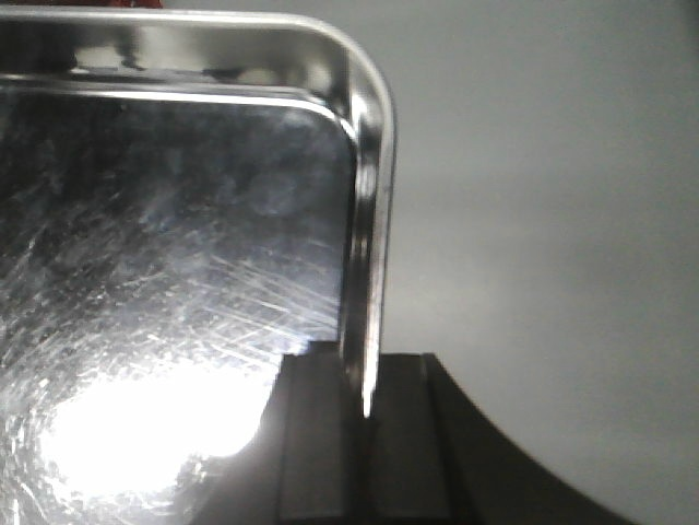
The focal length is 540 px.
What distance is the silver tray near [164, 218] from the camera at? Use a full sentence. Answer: The camera is separated from the silver tray near [164, 218] by 17.7 cm.
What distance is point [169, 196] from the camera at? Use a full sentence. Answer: The camera is separated from point [169, 196] by 17.9 cm.
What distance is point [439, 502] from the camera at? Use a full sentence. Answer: The camera is separated from point [439, 502] by 7.9 cm.
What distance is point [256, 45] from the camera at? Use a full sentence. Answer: The camera is separated from point [256, 45] by 15.4 cm.
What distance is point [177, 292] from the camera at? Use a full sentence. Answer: The camera is separated from point [177, 292] by 17.4 cm.
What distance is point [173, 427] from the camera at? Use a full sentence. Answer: The camera is separated from point [173, 427] by 16.3 cm.
